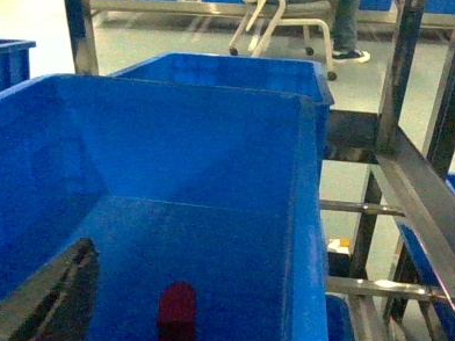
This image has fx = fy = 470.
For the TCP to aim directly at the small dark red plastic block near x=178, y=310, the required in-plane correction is 5.8 cm left and 22.9 cm down.
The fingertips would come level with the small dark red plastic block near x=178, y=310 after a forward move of 18.5 cm.
